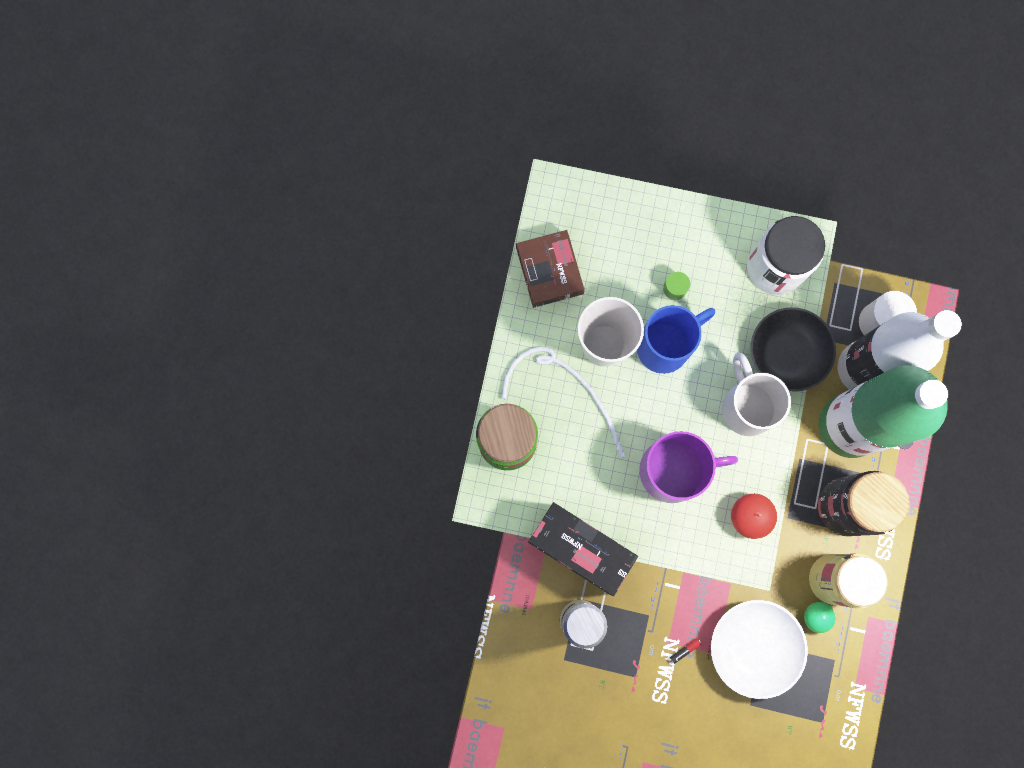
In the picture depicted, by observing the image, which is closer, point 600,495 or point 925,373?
point 925,373

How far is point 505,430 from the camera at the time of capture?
1429mm

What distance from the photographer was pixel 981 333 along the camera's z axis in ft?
7.336

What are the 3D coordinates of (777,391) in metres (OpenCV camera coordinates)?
(0.348, 0.010, 1.496)

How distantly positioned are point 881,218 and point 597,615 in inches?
49.43

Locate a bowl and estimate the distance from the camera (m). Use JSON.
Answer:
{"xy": [794, 348], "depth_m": 1.553}

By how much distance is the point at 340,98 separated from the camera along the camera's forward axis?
2.315m

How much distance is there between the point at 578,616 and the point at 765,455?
0.358 m

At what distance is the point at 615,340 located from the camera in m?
1.556

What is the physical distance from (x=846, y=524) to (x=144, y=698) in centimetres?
138.5

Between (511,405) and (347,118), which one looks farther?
(347,118)

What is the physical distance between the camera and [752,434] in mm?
1514

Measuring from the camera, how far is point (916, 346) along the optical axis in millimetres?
1320

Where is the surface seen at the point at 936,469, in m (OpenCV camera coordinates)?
(0.818, 0.165, 2.197)

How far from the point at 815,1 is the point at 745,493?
1.275 meters

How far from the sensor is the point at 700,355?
155.6 cm

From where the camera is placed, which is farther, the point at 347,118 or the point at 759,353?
the point at 347,118

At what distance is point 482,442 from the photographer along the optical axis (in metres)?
1.427
